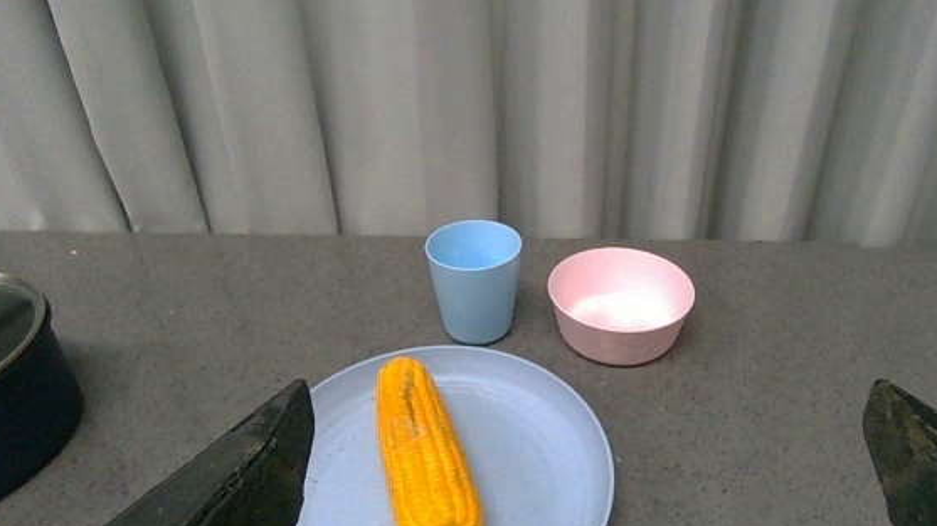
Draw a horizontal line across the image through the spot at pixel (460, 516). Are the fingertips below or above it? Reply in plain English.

In the image, the fingertips are above the spot at pixel (460, 516).

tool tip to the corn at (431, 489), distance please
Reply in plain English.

The separation between the fingertips and the corn at (431, 489) measures 296 millimetres.

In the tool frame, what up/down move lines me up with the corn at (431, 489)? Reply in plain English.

The TCP, moving up or down in the gripper's own frame to center on the corn at (431, 489), needs to go 231 millimetres down.

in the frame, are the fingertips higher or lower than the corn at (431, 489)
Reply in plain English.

The fingertips are higher in the frame.

